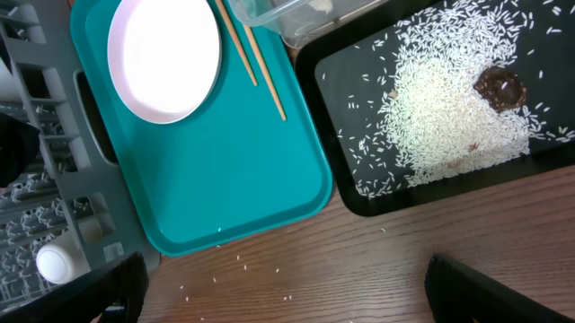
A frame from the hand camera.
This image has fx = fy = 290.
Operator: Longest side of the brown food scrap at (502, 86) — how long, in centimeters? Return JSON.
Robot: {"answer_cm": 4.3}
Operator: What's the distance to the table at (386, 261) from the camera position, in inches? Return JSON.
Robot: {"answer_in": 13.0}
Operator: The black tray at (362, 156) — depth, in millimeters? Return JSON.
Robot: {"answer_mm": 323}
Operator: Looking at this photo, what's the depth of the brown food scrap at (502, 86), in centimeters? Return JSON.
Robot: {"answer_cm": 26.6}
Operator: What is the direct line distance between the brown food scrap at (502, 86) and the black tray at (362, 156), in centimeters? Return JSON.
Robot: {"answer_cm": 14.3}
